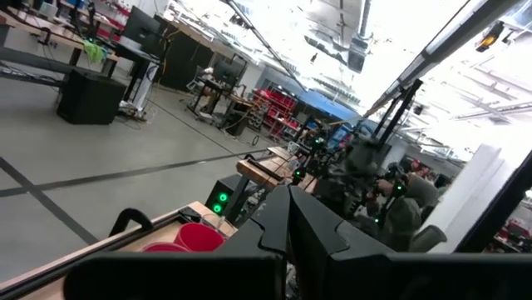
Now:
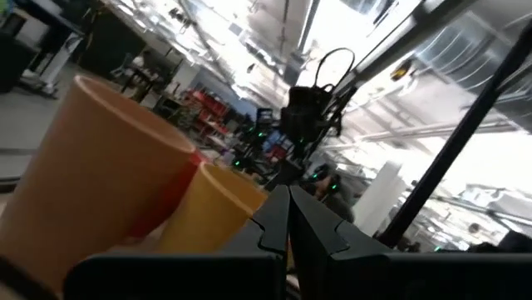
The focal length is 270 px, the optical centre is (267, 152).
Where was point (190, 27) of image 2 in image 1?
[250, 30]
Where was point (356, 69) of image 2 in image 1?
[425, 50]
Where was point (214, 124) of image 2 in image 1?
[283, 120]
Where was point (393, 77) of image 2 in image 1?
[479, 48]
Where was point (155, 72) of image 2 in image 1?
[222, 81]
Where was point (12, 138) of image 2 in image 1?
[117, 162]
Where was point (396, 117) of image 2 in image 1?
[490, 90]
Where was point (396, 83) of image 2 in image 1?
[485, 53]
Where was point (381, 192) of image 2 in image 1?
[474, 179]
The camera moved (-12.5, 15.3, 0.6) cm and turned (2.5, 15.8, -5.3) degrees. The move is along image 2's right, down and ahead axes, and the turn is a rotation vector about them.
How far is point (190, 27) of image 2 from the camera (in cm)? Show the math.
Match in image 1: (250, 30)
Lens distortion: small
With the camera's turn undone = (250, 30) rotated by (-2.5, -15.8, 5.3) degrees = (185, 34)
Disparity in y = 34 - 27 = 7 px, too small to triangulate
Depth: about 554.8 cm
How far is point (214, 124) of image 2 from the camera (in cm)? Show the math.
Match in image 1: (283, 120)
Lens distortion: small
With the camera's turn undone = (283, 120) rotated by (-2.5, -15.8, 5.3) degrees = (210, 130)
Disparity in y = 130 - 124 = 6 px, too small to triangulate
Depth: about 595.9 cm
